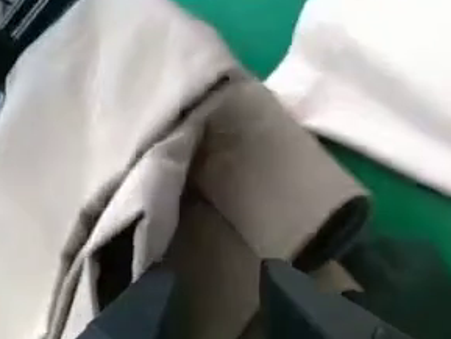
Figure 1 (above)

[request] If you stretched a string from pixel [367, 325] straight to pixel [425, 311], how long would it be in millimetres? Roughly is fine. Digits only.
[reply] 113
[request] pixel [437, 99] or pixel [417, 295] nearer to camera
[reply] pixel [417, 295]
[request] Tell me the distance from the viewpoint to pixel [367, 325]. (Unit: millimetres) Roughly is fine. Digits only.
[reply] 77
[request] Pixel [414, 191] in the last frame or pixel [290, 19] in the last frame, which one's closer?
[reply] pixel [414, 191] in the last frame
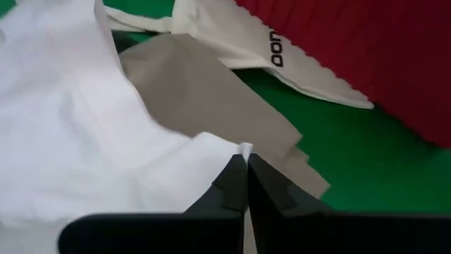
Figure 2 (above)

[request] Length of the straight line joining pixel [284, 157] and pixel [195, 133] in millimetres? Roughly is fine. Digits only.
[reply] 95
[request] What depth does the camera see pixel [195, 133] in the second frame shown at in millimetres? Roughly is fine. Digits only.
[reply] 239
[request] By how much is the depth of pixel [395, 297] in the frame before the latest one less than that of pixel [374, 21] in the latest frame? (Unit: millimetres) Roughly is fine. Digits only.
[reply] 112
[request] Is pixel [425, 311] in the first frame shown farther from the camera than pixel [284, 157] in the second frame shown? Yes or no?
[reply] No.
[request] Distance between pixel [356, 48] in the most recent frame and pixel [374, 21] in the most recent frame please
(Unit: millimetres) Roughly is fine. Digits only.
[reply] 45
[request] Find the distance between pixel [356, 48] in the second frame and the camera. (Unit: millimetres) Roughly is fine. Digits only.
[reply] 331
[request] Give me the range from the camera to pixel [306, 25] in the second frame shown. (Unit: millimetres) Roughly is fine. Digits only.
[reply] 362
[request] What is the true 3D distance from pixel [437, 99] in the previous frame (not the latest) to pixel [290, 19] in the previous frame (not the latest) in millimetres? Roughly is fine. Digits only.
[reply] 105
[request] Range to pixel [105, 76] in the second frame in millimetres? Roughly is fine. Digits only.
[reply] 216
